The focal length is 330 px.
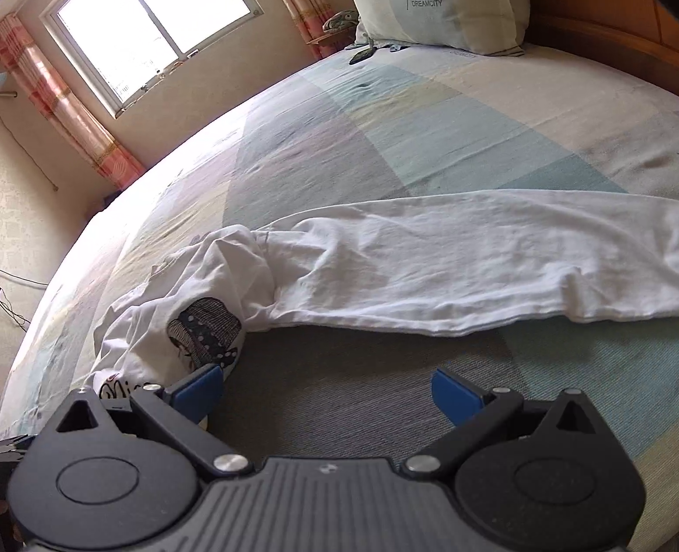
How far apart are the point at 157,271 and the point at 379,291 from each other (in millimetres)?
287

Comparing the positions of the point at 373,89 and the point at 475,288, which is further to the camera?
the point at 373,89

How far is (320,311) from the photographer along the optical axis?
0.245 meters

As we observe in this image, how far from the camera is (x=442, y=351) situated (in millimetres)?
196

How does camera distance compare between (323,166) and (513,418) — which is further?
(323,166)

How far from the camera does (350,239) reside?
11.59 inches

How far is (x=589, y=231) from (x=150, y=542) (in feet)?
0.904

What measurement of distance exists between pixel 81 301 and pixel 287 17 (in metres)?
2.263

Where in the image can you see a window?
(150, 40)

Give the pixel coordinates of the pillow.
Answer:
(444,19)

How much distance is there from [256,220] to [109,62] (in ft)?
8.875

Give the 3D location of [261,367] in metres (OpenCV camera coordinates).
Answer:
(-0.063, 0.074, 0.250)

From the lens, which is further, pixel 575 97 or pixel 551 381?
pixel 575 97

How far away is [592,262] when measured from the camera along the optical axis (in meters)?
0.170

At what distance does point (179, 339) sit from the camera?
21.5cm

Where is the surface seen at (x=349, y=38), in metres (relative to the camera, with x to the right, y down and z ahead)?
(0.065, -1.308, 1.448)

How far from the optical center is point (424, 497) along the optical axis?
0.150ft

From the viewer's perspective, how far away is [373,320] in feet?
0.740

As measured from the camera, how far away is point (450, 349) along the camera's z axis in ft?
0.638
